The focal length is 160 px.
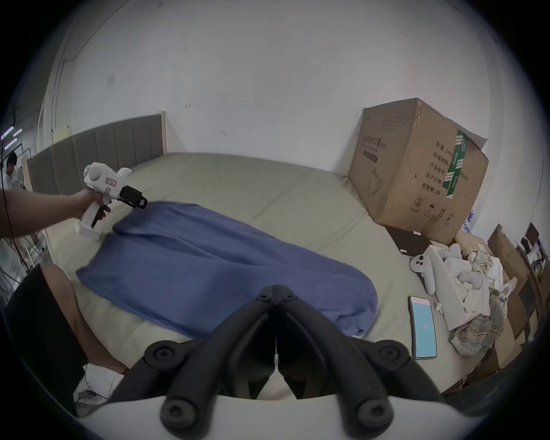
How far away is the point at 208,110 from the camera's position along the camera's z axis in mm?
966

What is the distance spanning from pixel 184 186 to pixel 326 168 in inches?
35.62

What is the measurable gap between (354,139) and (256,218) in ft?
3.007

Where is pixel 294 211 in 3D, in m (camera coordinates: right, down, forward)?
(0.067, -0.030, 0.540)

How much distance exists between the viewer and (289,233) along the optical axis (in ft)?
1.426

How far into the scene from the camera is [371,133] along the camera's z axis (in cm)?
68.8

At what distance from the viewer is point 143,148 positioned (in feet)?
2.921

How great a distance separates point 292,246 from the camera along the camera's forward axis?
359 millimetres

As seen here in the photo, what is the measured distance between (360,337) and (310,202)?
47.8cm

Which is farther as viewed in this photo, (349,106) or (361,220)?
(349,106)

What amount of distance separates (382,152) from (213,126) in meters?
1.109

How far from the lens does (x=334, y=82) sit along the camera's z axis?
2.440 feet

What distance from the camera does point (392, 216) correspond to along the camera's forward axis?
0.530 m

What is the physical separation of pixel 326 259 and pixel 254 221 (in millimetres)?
227

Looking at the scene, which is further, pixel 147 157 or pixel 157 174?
pixel 147 157

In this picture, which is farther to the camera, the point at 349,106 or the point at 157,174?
the point at 349,106

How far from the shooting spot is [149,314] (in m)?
0.193

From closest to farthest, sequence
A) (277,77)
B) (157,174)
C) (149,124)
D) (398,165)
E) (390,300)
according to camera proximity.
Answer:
1. (390,300)
2. (398,165)
3. (157,174)
4. (277,77)
5. (149,124)

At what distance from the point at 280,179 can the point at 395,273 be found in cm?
62.3

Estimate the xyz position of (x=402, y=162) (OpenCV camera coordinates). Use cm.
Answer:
(43.9, -19.9, 42.3)

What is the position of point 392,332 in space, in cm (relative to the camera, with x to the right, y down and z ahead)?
(23.4, 22.3, 21.5)

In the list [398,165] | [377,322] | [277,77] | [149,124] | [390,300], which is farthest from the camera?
[149,124]

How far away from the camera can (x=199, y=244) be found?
0.340 metres
